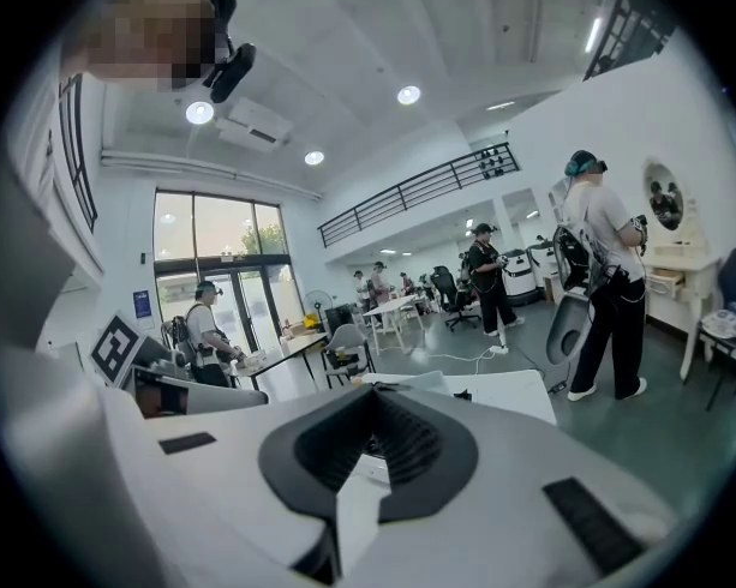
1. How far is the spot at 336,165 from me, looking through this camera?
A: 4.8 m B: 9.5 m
A: 4.8 m
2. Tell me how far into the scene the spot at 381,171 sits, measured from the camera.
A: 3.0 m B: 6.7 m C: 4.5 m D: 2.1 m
C: 4.5 m
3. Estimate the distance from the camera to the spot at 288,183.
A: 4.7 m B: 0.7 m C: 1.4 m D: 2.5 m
A: 4.7 m
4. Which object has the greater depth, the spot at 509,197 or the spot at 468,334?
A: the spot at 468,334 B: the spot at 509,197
B: the spot at 509,197
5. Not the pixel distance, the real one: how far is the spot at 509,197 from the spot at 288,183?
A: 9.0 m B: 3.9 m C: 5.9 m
C: 5.9 m
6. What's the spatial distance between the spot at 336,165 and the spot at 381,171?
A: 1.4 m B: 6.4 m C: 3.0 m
A: 1.4 m
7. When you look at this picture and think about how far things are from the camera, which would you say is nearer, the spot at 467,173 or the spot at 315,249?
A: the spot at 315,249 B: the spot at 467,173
B: the spot at 467,173
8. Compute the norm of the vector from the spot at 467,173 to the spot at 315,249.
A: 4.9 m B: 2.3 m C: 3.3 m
A: 4.9 m
